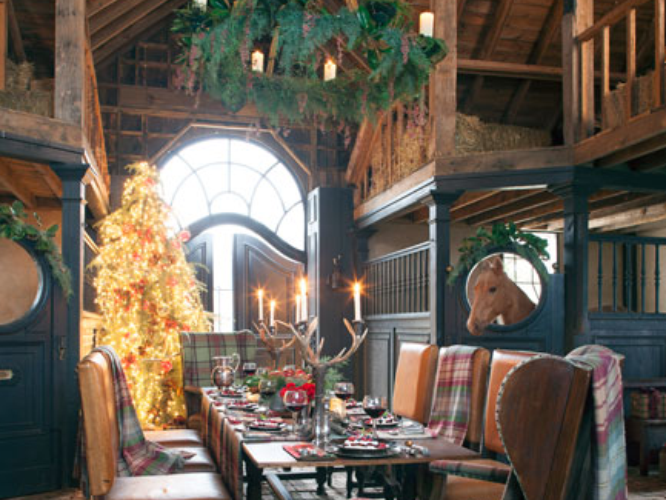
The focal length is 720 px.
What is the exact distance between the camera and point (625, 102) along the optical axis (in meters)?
5.60

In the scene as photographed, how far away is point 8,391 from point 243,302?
194 inches

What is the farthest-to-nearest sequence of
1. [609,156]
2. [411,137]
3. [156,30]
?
1. [156,30]
2. [411,137]
3. [609,156]

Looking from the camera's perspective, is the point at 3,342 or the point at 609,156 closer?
the point at 3,342

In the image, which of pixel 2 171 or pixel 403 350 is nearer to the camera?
pixel 403 350

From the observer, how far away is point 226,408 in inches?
158

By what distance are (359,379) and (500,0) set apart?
4837 mm

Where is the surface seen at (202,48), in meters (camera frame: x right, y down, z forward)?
(-0.64, -0.99, 3.52)

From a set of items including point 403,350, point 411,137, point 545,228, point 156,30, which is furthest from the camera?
point 545,228

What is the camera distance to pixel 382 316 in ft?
28.7

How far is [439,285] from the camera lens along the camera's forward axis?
21.7 feet

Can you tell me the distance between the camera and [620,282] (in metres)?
11.3

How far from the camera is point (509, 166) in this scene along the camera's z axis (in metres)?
6.30

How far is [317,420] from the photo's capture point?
3059mm

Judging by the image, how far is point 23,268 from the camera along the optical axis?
6904mm

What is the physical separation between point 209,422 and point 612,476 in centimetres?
291

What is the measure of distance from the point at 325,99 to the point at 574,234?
3.15m

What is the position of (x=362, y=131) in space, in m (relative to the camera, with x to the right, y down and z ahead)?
(0.36, -1.46, 8.91)

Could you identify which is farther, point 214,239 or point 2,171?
point 214,239

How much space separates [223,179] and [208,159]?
1.15 ft

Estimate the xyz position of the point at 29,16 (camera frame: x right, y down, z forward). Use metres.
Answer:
(-3.31, -2.56, 7.80)

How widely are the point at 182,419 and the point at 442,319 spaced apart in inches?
103

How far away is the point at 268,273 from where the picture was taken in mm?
9981
